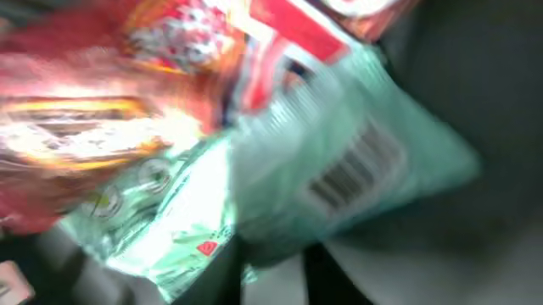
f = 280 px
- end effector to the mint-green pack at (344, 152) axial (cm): 1.2
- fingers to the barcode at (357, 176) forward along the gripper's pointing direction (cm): 0.8
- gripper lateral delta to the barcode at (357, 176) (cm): right 2.9
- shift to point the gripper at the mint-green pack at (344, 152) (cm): right 2.4, then up 3.2
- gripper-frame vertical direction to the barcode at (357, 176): up
